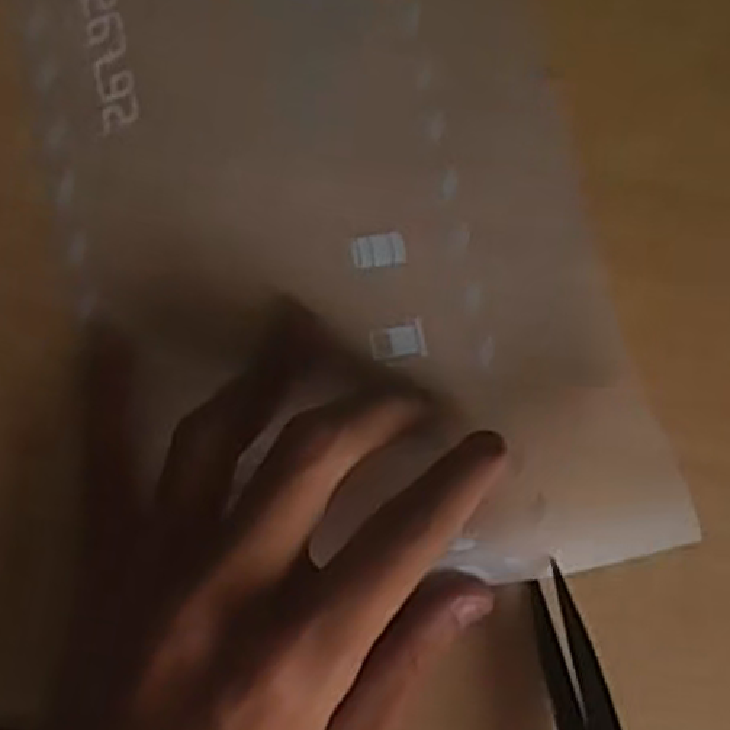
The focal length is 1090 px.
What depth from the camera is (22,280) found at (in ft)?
0.93

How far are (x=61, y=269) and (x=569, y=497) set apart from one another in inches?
5.62

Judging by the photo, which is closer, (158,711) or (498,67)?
(158,711)

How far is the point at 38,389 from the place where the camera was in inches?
11.02

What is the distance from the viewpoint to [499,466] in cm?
27.1

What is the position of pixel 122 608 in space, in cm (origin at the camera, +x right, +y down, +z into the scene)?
(-5.5, 5.5, 24.5)

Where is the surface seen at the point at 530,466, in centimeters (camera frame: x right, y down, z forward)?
(4.2, 2.6, 27.8)

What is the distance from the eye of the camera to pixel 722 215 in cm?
30.3

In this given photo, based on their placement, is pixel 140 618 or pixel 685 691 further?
pixel 685 691

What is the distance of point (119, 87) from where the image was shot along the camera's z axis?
11.52 inches

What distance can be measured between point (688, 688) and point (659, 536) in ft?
0.15

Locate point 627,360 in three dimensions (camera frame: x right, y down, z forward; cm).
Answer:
(7.0, -0.1, 29.0)

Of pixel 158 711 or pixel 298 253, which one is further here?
pixel 298 253

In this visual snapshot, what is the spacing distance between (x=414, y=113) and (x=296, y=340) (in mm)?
71

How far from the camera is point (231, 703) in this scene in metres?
0.22

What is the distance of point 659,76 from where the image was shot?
30.7 cm

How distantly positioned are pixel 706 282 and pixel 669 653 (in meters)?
0.10

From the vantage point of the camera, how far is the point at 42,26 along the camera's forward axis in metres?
0.29

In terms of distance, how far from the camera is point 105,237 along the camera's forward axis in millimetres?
287

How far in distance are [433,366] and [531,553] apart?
0.06 metres

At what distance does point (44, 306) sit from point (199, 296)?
0.131 feet
